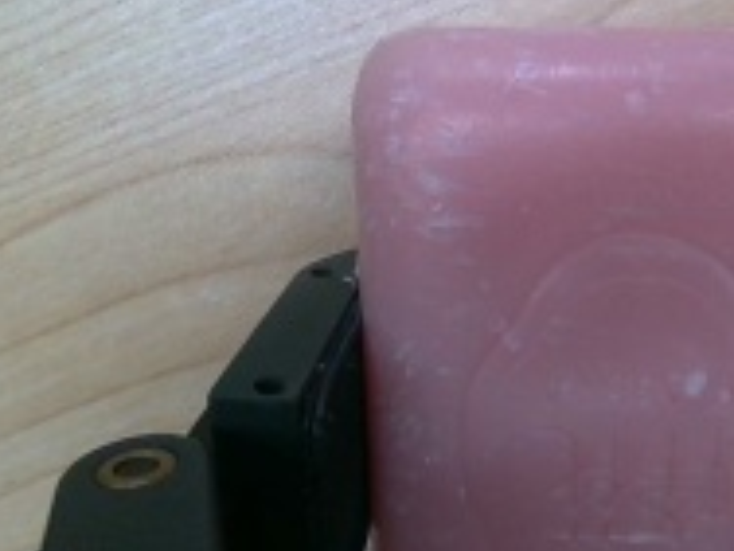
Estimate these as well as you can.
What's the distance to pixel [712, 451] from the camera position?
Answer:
7 cm.
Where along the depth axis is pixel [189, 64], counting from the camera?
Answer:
11 cm.
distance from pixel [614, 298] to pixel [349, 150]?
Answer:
5 cm.
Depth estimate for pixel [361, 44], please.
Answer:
11 cm.
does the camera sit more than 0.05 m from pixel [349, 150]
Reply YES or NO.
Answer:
YES.
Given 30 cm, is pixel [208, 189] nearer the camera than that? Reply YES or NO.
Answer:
YES.
